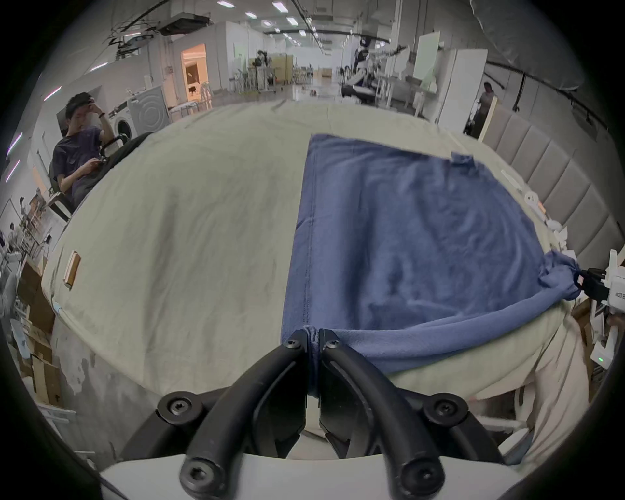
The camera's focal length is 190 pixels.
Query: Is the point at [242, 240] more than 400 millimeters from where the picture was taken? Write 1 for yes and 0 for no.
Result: 0
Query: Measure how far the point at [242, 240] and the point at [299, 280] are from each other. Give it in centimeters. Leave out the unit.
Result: 9
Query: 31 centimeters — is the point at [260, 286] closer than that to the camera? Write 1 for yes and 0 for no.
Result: 1
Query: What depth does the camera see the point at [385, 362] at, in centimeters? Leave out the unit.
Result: 12
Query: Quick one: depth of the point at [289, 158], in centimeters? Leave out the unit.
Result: 32
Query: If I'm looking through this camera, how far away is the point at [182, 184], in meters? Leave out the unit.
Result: 0.27
